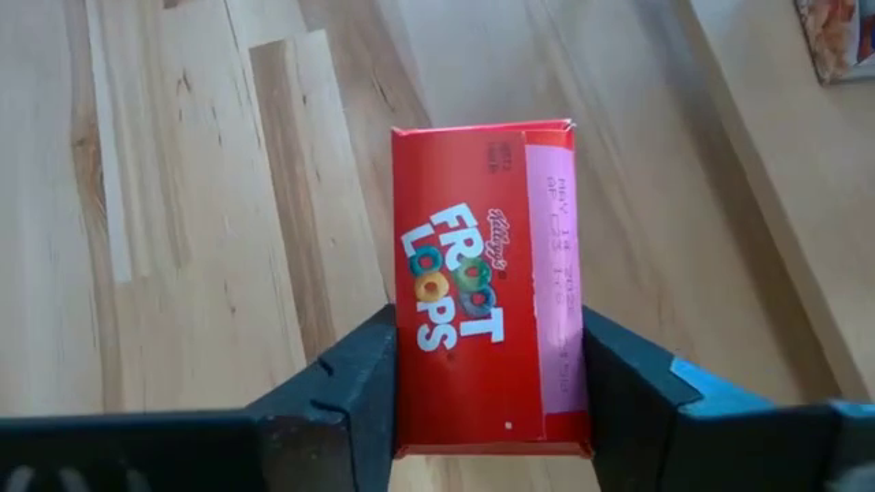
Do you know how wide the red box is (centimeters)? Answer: around 3.7 cm
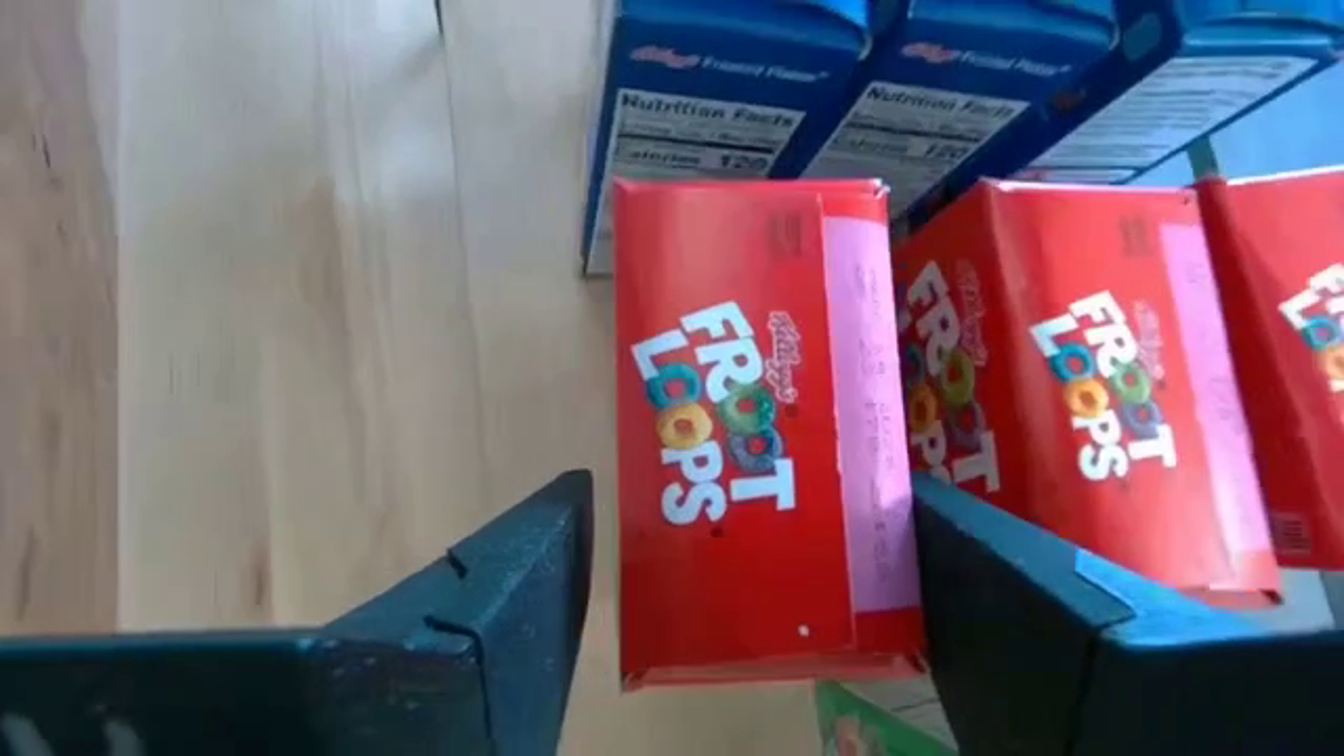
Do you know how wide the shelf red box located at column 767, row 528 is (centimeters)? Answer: around 3.9 cm
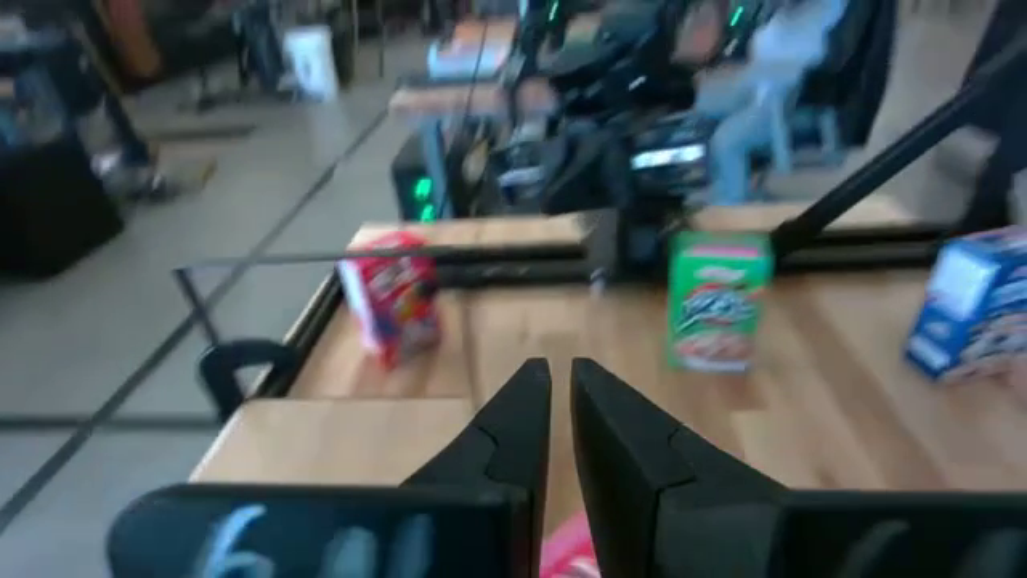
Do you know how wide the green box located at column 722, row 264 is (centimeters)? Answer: around 7.3 cm
